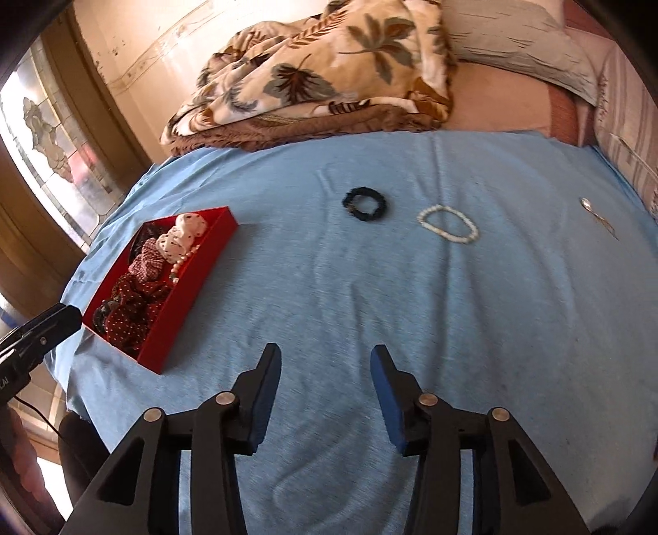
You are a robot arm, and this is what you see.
camera to the spot at 262,473 distance pls
Use cm. No need to be exact. 15 cm
Which is at less depth: the spot at 200,384 or the spot at 340,227? The spot at 200,384
How far back from the lens is the spot at 478,248? Use cm. No need to be exact. 22 cm
Distance of the spot at 490,315 from the lens? Use cm. No need to be exact. 18 cm
the depth at the spot at 359,471? Use cm. No need to be exact. 14 cm
At what distance from the camera does the spot at 237,161 appear? Use cm. No need to be exact. 51 cm
